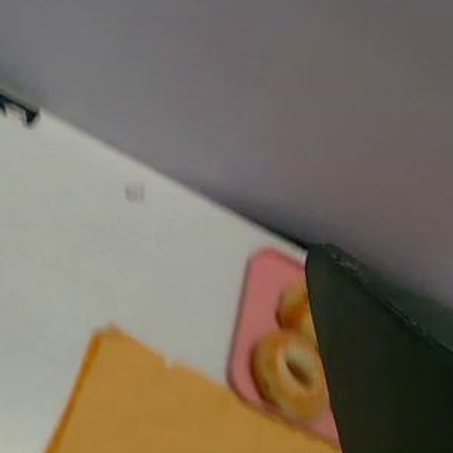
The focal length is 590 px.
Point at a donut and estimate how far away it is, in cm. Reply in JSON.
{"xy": [287, 367], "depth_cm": 63.5}
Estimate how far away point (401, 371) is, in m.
0.094
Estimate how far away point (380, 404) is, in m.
0.103
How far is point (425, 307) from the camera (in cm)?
10.1
